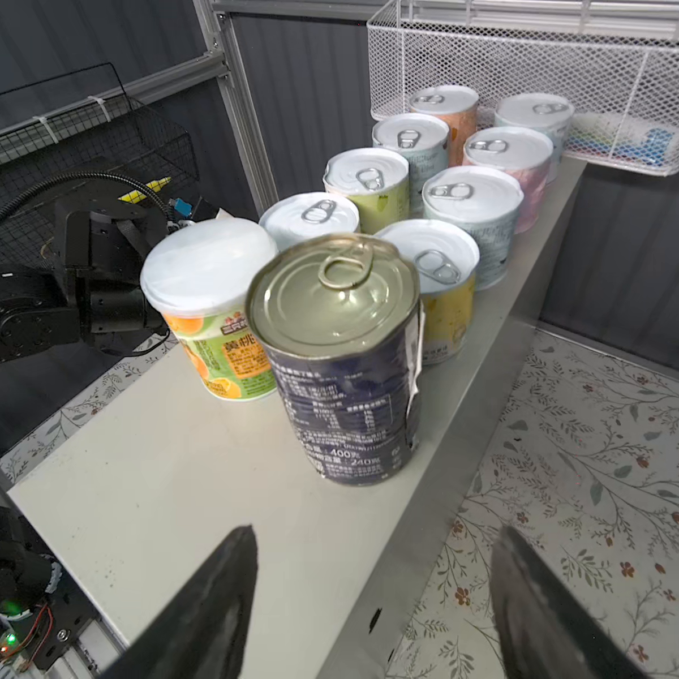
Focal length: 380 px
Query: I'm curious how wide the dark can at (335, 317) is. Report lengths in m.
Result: Approx. 0.066 m
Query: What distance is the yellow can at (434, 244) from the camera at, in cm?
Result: Approx. 25.3 cm
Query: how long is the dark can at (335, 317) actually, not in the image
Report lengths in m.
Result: Approx. 0.120 m
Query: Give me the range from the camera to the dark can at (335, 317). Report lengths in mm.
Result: Approx. 154 mm
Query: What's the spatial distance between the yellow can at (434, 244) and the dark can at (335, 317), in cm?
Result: Approx. 12.3 cm
